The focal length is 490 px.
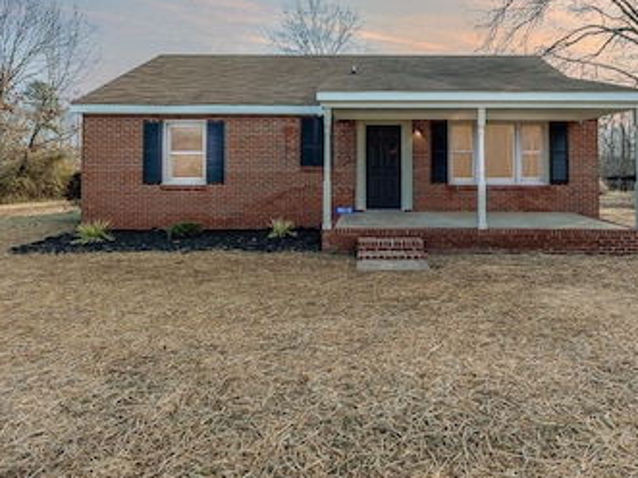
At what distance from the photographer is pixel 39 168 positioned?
21675 millimetres

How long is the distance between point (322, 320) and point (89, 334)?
2155 millimetres

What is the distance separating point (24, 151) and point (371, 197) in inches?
695

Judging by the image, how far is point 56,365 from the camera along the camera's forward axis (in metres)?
4.15

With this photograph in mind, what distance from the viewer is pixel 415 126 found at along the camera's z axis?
35.3 ft

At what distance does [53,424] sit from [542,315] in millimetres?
4278

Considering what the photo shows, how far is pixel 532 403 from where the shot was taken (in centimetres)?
316

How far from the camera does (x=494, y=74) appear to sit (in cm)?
1017

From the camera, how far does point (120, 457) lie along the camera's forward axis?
2810 millimetres

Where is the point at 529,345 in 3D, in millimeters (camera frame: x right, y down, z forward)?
(1815, 895, 4157)

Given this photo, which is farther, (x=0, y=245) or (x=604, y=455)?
(x=0, y=245)

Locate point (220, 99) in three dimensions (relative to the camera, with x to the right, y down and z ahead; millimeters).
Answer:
(-2096, -3094, 10575)

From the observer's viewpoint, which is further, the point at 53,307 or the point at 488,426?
the point at 53,307

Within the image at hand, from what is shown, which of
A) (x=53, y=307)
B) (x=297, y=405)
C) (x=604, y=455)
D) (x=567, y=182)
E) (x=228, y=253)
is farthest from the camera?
(x=567, y=182)

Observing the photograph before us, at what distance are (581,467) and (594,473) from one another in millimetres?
66

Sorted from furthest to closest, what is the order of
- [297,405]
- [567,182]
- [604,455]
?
[567,182] > [297,405] > [604,455]

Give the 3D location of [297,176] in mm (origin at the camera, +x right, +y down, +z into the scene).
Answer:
(-419, -1441, 10815)

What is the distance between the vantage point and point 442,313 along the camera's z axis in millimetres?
5187

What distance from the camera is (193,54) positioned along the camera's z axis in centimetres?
1340

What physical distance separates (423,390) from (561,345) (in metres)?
1.55

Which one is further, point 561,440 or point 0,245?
point 0,245

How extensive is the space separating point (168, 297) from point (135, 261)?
257 cm

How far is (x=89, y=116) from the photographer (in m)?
10.7
